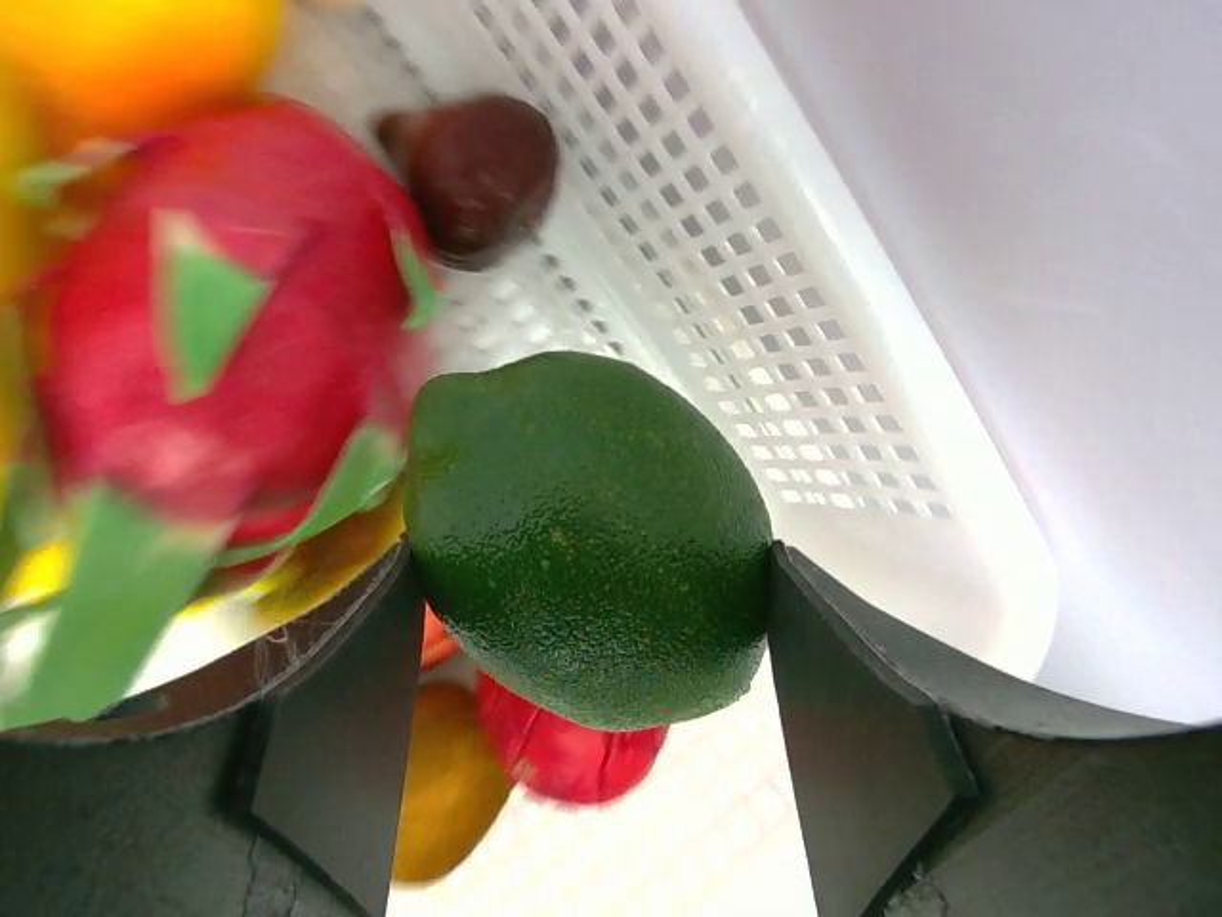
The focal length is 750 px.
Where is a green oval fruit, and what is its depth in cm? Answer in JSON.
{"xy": [592, 530], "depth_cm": 12.1}
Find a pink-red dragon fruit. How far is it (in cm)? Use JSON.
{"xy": [231, 371], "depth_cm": 15.2}
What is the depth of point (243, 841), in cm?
7.0
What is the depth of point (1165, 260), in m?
0.121
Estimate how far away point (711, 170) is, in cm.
19.2
